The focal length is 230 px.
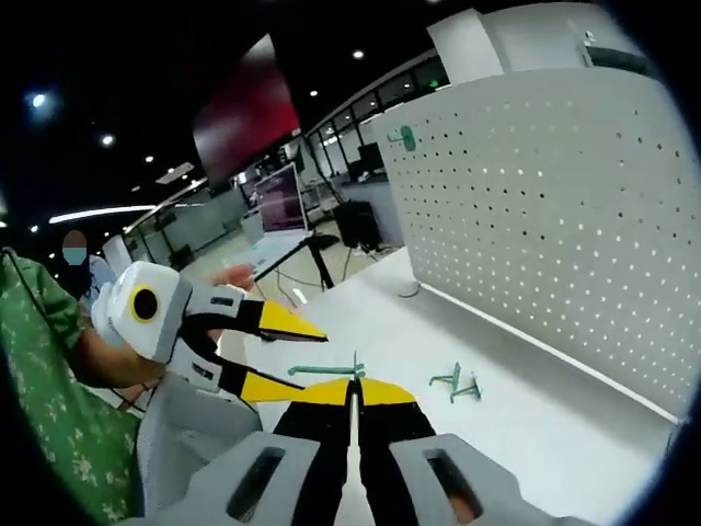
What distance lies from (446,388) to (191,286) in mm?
334

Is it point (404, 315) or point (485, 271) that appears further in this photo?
point (404, 315)

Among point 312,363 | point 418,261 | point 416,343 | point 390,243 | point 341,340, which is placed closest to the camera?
point 416,343

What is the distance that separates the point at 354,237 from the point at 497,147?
262.9 centimetres

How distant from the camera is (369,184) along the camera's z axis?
2400 mm

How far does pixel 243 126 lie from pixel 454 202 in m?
0.645

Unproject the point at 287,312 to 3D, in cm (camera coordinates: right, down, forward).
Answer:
(-4.6, 2.9, 15.3)

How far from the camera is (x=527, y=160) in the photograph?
0.178 metres

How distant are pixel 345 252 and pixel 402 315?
258.5 centimetres

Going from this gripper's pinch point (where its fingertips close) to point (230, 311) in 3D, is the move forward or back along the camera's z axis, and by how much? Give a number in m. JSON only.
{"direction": "forward", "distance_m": 0.025}

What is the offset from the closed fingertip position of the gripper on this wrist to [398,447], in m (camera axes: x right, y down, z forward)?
(0.001, -0.004, -0.076)

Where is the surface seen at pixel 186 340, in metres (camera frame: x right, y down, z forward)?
(-0.136, 0.056, 0.146)

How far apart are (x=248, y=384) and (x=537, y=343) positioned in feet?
1.269

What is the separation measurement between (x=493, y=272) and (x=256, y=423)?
0.454 meters

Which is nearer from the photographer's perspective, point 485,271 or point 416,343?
point 485,271

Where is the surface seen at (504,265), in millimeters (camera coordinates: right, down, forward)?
(214, -8, 280)

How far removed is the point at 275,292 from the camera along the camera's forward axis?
267.6cm

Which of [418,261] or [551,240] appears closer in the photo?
[551,240]

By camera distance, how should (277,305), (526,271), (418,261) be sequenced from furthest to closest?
(418,261), (526,271), (277,305)

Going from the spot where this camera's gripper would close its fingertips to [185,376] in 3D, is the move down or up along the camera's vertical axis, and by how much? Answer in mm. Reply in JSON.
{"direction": "down", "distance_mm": 25}

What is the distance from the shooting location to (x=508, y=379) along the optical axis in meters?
0.246

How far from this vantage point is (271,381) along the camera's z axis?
0.415 ft

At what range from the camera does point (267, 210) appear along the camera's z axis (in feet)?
2.874

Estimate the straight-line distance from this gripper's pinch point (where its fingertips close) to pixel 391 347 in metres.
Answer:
0.276

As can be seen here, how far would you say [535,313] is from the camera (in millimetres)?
256

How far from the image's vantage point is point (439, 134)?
0.264 metres

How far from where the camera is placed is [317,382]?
1.191 feet
